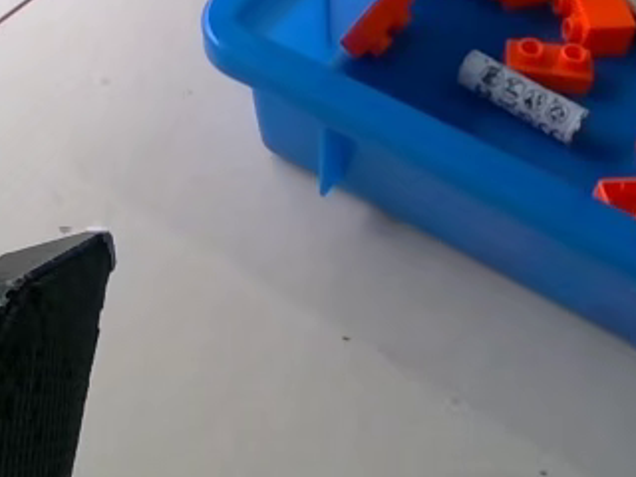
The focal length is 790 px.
Q1. Hey, which is nearer the camera, the point at (80, 412) or the point at (468, 102)?
A1. The point at (80, 412)

Q2. Is the point at (289, 148) out past 600 mm from the camera?
A2. Nope

Q3. The point at (34, 297) — depth in millimeters? A rough figure will do.
A3. Roughly 76 mm

Q4. How far is the point at (382, 322) from where the picture was taken in millimeters? A rough figure will do.
A4. Roughly 233 mm

Q5. How far from the point at (34, 297) is the point at (529, 271) in millimeters? A rough figure will do.
A5. Roughly 178 mm

Q6. What's the camera's distance to the point at (529, 271) in millimeters? A rough figure will do.
A6. Roughly 230 mm

Q7. What's the distance to the point at (72, 195) from the camera position in millimeters? A rough figure will do.
A7. Roughly 254 mm

